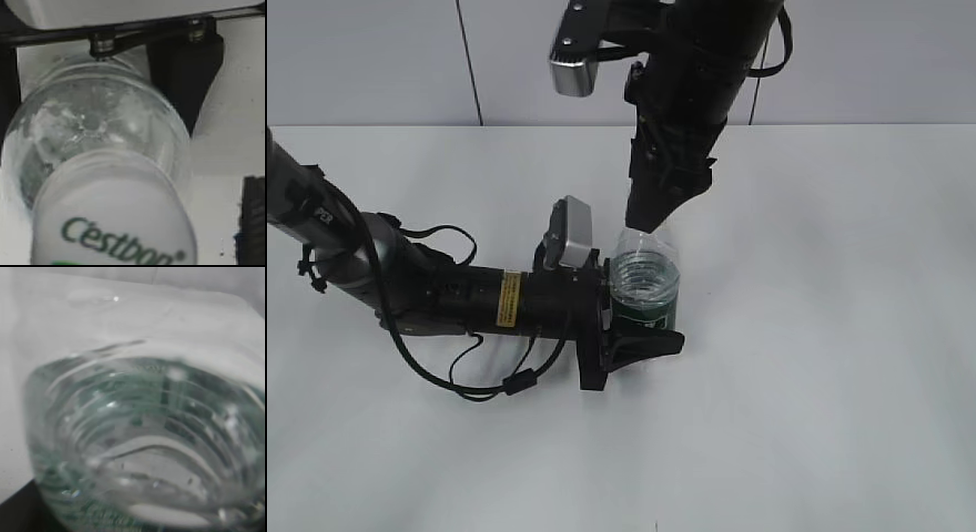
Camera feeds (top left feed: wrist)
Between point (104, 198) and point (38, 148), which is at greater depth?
point (38, 148)

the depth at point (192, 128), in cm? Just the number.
24.0

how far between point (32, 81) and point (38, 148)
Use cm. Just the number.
11.8

